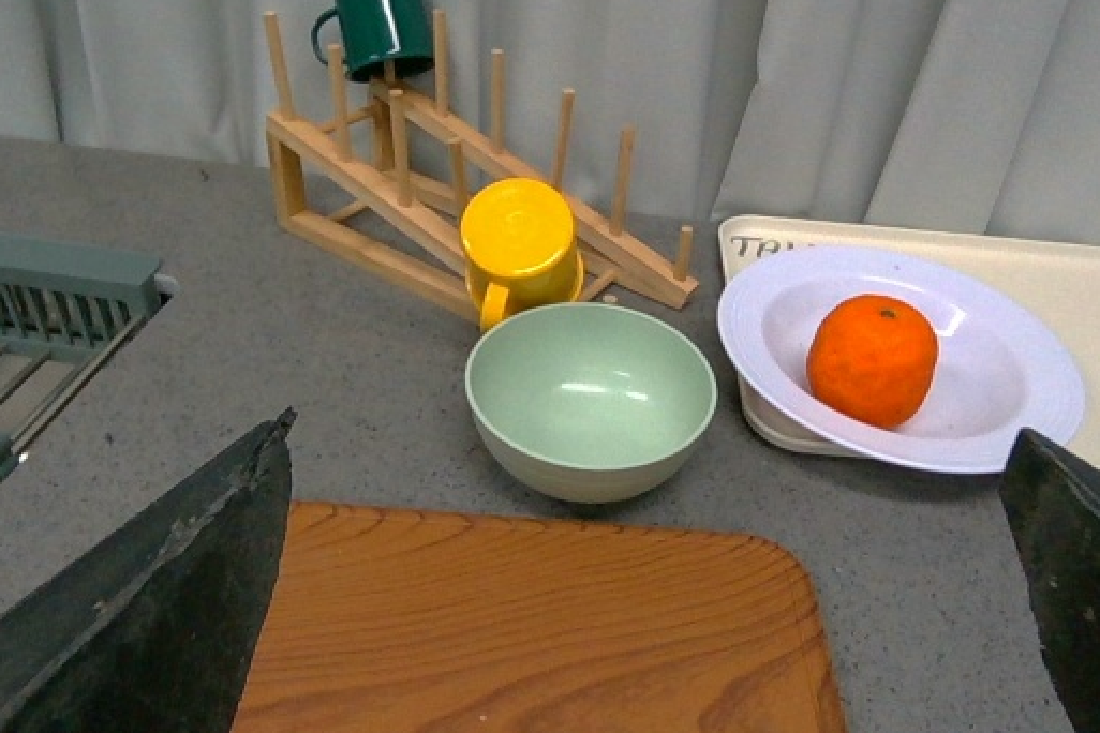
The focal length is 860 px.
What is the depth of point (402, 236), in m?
0.700
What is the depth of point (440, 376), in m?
0.560
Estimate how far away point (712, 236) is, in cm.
73.1
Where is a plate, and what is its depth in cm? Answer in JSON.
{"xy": [1006, 376], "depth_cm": 56.5}
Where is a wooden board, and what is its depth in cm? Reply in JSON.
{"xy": [449, 654], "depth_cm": 37.7}
